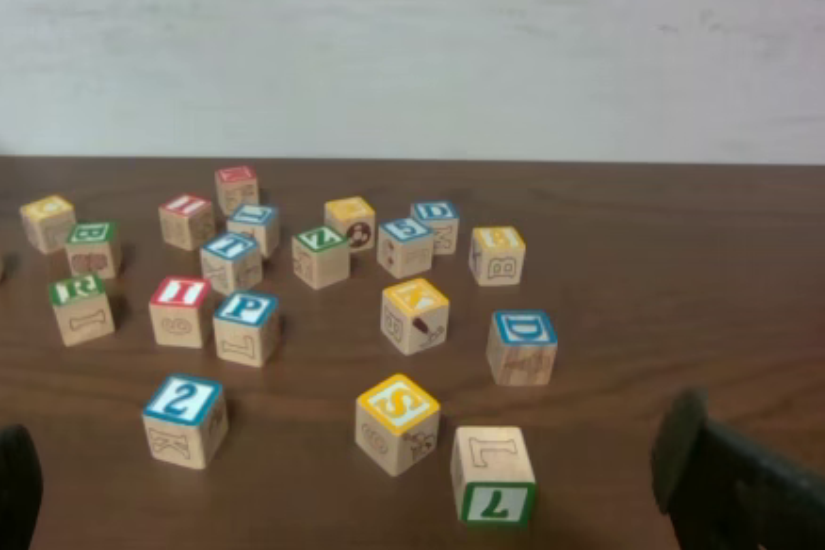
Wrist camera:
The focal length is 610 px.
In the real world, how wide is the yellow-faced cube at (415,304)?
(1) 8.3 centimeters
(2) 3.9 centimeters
2
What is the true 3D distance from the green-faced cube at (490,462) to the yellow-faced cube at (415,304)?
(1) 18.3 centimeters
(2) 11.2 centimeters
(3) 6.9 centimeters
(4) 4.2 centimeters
2
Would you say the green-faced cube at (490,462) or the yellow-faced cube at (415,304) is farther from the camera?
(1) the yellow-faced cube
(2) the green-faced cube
1
